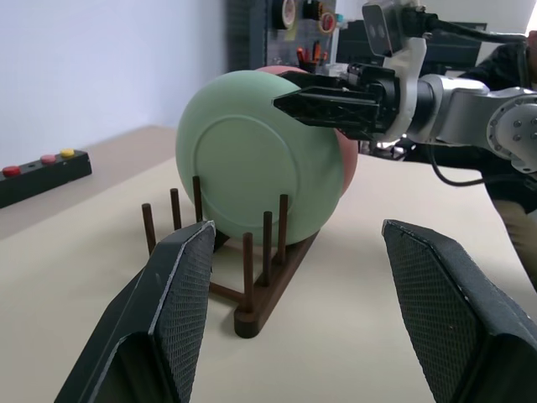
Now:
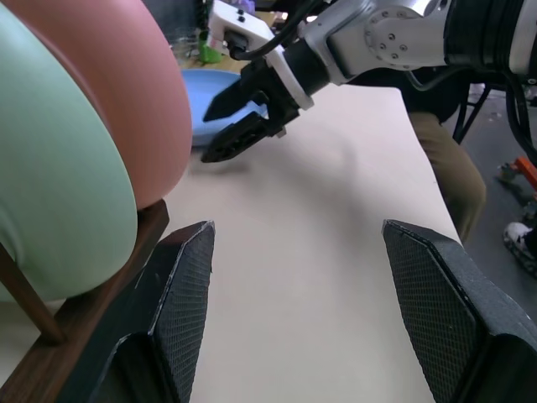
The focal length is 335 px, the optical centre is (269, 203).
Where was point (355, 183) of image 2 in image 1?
[444, 228]
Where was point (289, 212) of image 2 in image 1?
hidden
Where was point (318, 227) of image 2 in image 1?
hidden
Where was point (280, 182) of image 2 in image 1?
hidden
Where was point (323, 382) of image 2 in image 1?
hidden
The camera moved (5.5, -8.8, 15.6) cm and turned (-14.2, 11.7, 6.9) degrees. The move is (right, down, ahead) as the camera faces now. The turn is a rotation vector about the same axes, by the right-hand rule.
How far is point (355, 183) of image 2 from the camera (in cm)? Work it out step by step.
Same point in image 1: (444, 228)
Lens distortion: small
Corrected for the turn = (444, 228) rotated by (14.2, -11.7, -6.9) degrees = (363, 129)
Disparity in y = 129 − 183 = -54 px
Pixels from centre = 129 − 203 = -74 px
Depth = (focal length × move down − pixels from centre × move ahead) ÷ disparity = (335 × (-8.8) − (-74) × 15.6) ÷ (-54) = (-2948 − (-1154.4)) ÷ (-54) = -1793.6 ÷ (-54) = 33.2 cm
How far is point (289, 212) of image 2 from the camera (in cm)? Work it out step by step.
Same point in image 1: hidden, so can't triangulate
Depth ≈ 29.3 cm
